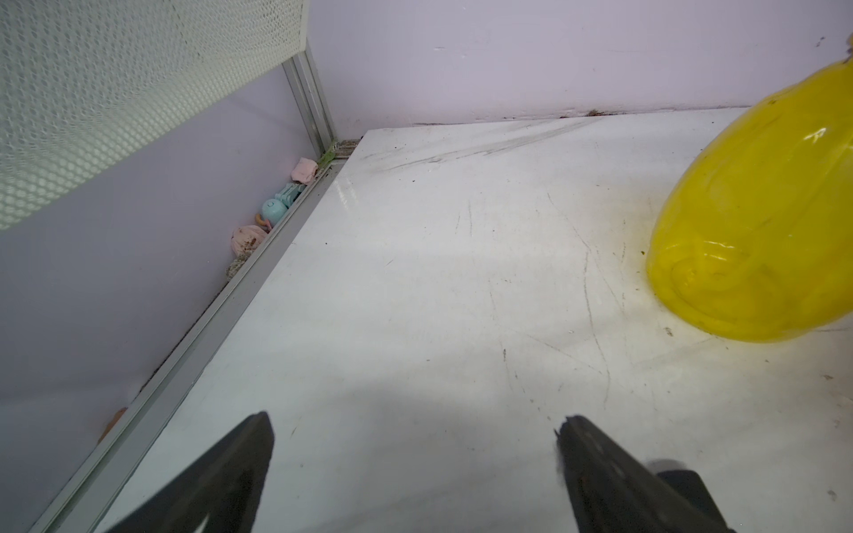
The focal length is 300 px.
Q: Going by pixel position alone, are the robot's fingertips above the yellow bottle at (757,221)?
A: no
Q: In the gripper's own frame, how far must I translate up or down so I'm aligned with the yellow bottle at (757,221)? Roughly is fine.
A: 4 cm up
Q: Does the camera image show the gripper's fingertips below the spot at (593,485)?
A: no
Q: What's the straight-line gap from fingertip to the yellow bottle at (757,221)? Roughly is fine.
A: 17 cm
